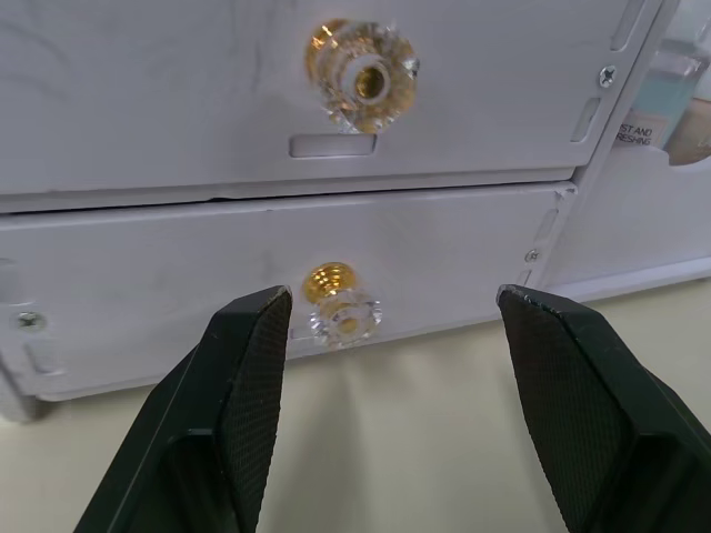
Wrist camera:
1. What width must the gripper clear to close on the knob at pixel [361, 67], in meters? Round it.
0.02 meters or so.
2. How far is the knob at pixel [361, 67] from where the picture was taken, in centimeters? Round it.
8 centimeters from the camera.
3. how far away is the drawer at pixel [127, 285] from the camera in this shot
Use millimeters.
Somewhere near 100 millimeters.
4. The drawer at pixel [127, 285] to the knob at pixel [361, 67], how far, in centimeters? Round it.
Close to 7 centimeters.
